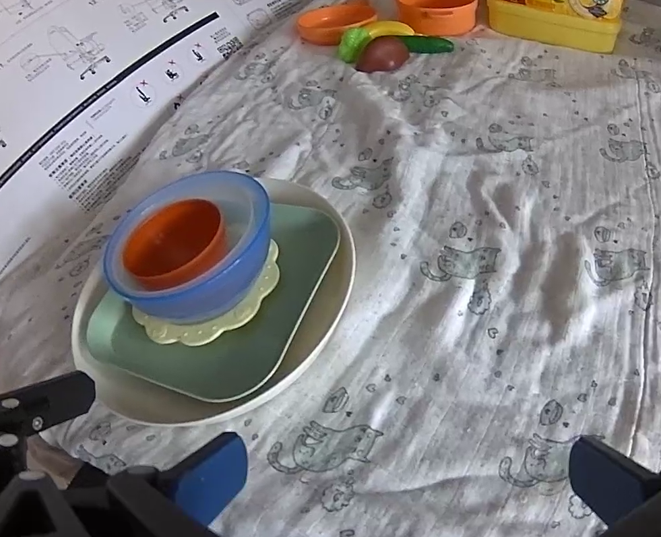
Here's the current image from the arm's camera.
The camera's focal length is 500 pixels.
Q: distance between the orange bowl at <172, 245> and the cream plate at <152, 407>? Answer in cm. 10.1 centimeters
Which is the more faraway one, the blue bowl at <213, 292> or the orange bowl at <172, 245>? the orange bowl
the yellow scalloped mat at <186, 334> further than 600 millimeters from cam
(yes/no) no
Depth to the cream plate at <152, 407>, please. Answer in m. 0.248 meters
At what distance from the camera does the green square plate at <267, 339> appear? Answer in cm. 26.1 centimeters
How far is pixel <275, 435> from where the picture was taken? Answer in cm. 23.8 centimeters
